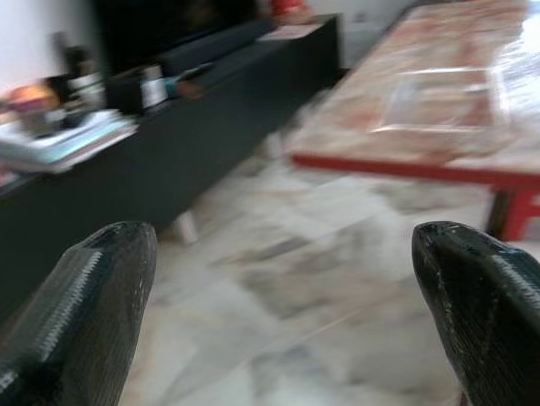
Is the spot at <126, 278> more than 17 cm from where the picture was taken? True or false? false
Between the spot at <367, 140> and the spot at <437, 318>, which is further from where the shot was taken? the spot at <367, 140>
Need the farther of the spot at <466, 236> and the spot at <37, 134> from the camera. the spot at <37, 134>
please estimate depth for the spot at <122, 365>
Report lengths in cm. 7.7 cm
